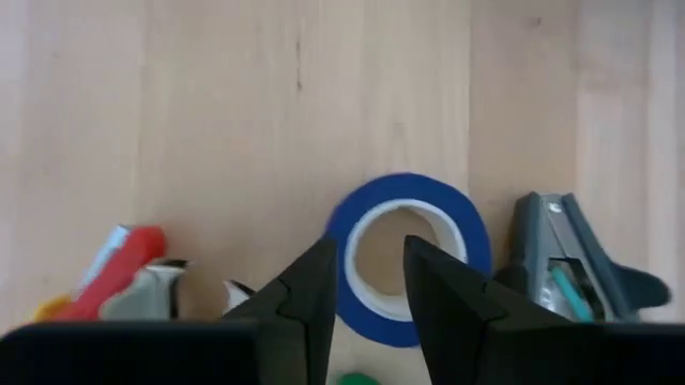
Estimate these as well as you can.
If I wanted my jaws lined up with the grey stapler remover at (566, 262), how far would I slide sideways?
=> Right 7.6 centimeters.
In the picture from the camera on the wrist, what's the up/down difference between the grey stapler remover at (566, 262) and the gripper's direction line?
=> Down 1.6 centimeters.
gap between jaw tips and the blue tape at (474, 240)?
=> 4.1 centimeters.
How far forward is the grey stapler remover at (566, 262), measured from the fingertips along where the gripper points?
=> 1.9 centimeters.
